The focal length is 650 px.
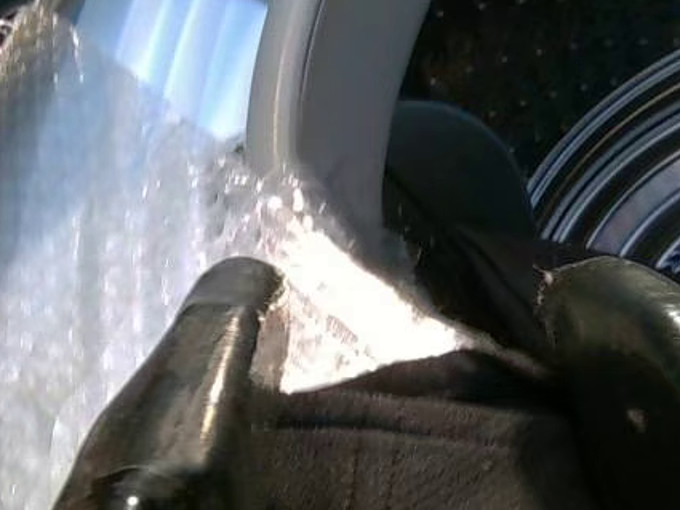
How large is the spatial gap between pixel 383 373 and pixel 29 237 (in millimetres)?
144

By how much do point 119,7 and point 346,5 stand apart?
7.7 cm

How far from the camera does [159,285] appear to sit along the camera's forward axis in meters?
0.168

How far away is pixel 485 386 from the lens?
9.7 cm

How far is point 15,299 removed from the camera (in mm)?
190

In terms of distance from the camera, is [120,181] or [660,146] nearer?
[120,181]

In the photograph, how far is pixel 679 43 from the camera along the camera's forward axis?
0.557m

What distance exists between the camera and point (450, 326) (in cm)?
13.1

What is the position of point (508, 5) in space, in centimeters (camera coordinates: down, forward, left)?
(-18.0, 47.9, -12.1)

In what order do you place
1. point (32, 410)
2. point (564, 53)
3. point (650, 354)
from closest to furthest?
point (650, 354)
point (32, 410)
point (564, 53)

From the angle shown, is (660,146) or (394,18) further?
(660,146)

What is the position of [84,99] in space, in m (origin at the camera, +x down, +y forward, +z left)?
(-0.051, 0.213, 0.084)

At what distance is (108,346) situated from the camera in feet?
0.529

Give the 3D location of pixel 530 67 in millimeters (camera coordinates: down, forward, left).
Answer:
(-151, 532, -153)

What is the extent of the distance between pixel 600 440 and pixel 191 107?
0.519 ft

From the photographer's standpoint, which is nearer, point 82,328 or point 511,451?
point 511,451

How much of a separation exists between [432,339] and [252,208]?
0.067 m

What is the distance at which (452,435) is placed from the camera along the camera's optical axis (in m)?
0.090

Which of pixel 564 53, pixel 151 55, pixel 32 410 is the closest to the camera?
pixel 32 410

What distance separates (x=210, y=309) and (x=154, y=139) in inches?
5.27

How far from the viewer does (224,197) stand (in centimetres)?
17.8

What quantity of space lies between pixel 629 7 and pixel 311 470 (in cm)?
53.8

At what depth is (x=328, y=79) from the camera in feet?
0.715
